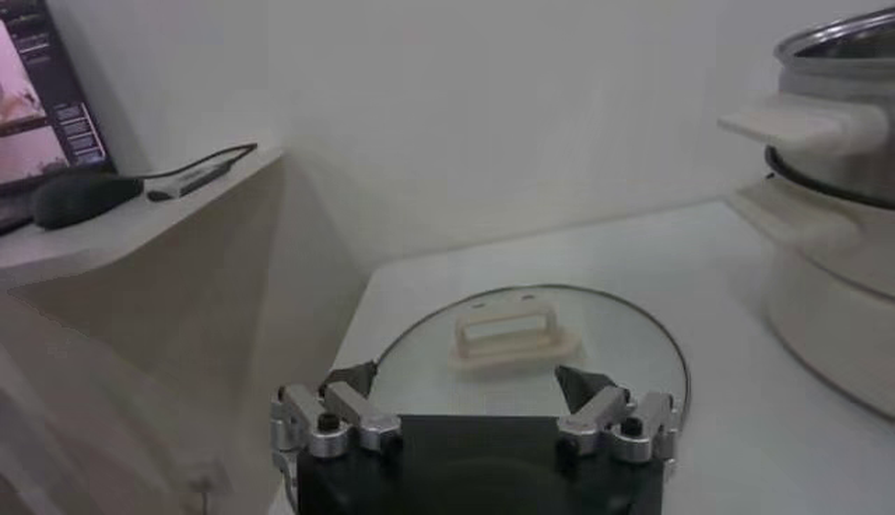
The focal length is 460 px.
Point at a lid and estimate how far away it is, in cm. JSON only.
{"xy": [470, 364], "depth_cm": 38.6}
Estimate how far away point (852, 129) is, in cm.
22.8
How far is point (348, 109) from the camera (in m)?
0.586
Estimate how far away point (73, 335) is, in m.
0.759
